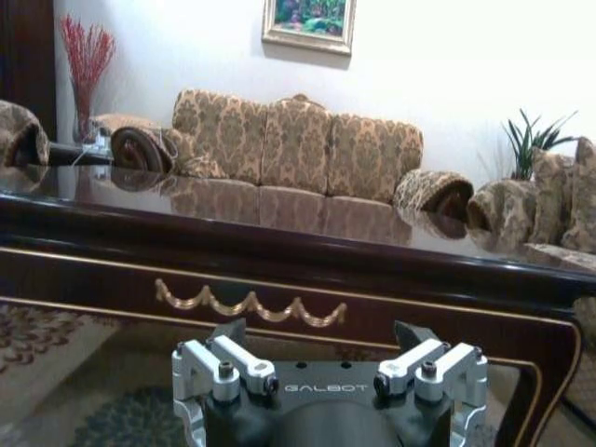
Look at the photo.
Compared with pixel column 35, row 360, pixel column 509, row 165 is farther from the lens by 1.73 metres.
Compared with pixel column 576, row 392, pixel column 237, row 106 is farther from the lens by 1.28 metres.
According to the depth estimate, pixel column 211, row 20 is 2.63 metres from the camera.
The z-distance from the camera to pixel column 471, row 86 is 2.71 metres.
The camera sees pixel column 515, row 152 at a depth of 2.60 metres.
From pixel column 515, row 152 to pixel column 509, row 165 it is 0.22 metres.
